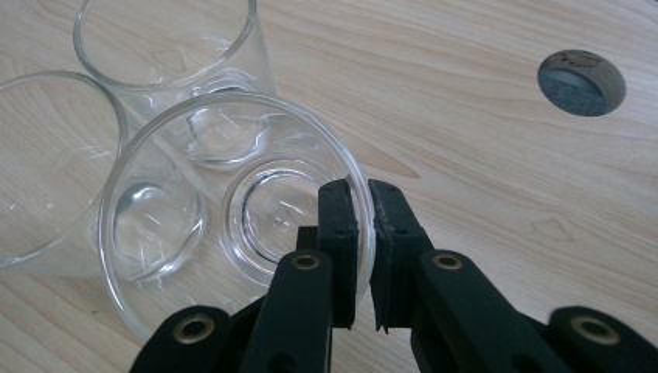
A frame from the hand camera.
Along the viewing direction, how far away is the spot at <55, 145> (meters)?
About 0.20 m.
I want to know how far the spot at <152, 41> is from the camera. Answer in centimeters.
About 24 cm.
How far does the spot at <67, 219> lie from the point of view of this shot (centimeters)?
About 20 cm.
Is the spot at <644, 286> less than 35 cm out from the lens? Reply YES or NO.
YES.
